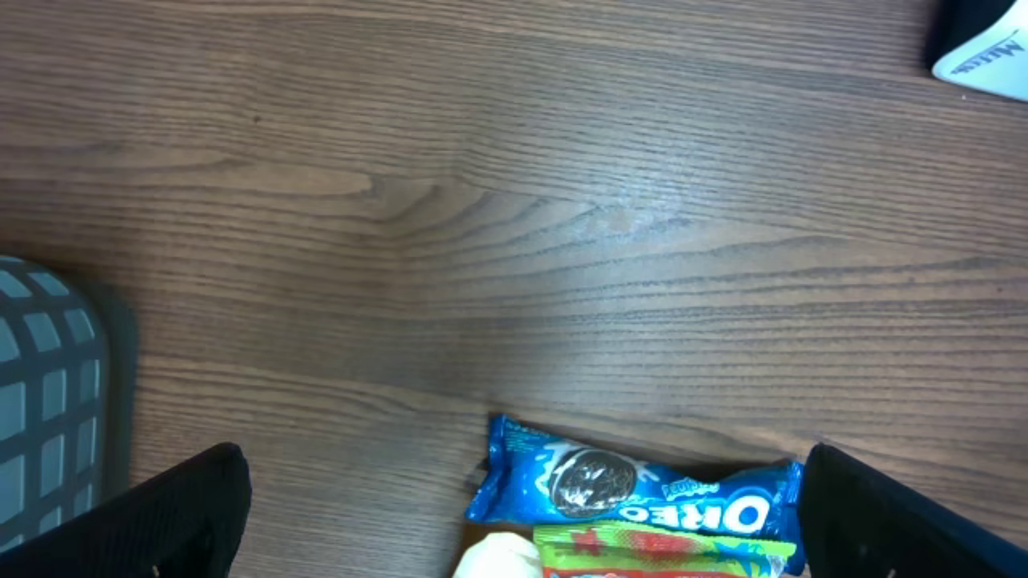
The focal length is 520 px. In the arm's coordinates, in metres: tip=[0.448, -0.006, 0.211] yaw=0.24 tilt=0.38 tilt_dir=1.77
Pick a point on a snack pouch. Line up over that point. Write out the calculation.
Snack pouch: at (558, 482)
Where the gripper would land: (508, 320)
Offset right in the image ≈ 0.027 m
Offset up in the image ≈ -0.083 m
Image right, in the arm's axes = (cos(yaw), sin(yaw)) = (cos(0.24), sin(0.24)) = (0.971, 0.238)
Image up, in the arm's axes = (-sin(yaw), cos(yaw)) = (-0.238, 0.971)
Move = offset right × image right + offset up × image up = 0.027 × (0.971, 0.238) + (-0.083) × (-0.238, 0.971) = (0.046, -0.074) m
Target = tip + move = (0.448, -0.006) + (0.046, -0.074) = (0.494, -0.080) m
Distance to move = √(0.046² + (-0.074)²) = 0.087 m
Lined up already (within 0.02 m)? 0.087 ≥ 0.02, so no
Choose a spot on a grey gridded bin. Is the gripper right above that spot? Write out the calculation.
Grey gridded bin: at (55, 345)
Where the gripper would land: (508, 320)
Offset right in the image ≈ -0.207 m
Offset up in the image ≈ -0.005 m
Image right, in the arm's axes = (cos(yaw), sin(yaw)) = (cos(0.24), sin(0.24)) = (0.971, 0.238)
Image up, in the arm's axes = (-sin(yaw), cos(yaw)) = (-0.238, 0.971)
Move = offset right × image right + offset up × image up = -0.207 × (0.971, 0.238) + (-0.005) × (-0.238, 0.971) = (-0.200, -0.054) m
Target = tip + move = (0.448, -0.006) + (-0.200, -0.054) = (0.248, -0.060) m
Distance to move = √((-0.200)² + (-0.054)²) = 0.207 m
Lined up (within 0.02 m)? 0.207 ≥ 0.02, so no
